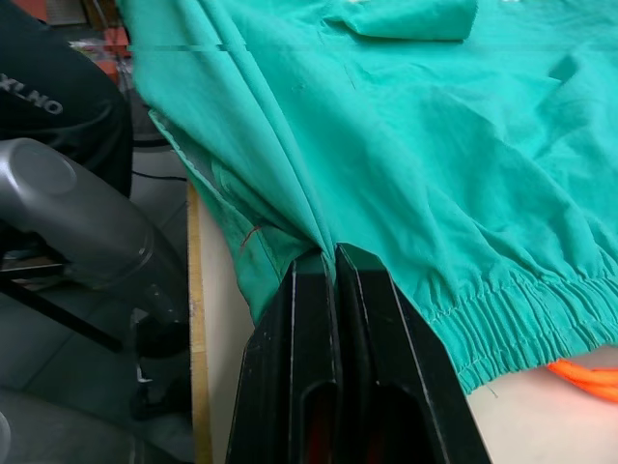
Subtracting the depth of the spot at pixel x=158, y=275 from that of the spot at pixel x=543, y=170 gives -33.3 cm.
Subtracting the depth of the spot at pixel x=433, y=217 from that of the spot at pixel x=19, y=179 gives 20.7 cm.
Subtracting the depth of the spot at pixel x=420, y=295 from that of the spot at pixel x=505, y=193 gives 2.3 cm.
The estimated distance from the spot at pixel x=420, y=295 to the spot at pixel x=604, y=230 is 6.9 cm.
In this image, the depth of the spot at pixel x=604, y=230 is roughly 12.1 cm.
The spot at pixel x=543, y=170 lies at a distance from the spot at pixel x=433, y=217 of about 4.7 cm.
